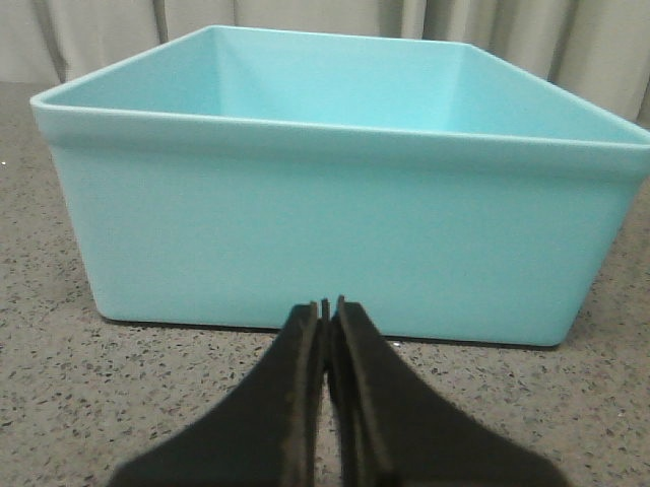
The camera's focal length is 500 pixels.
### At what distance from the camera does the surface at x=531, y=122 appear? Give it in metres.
0.295

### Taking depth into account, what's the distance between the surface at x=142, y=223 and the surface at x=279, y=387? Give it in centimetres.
14.2

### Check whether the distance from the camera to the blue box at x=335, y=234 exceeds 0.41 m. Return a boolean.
False

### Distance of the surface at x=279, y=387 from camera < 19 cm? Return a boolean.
True

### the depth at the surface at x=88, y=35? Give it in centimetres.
63.3

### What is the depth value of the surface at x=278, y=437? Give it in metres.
0.064

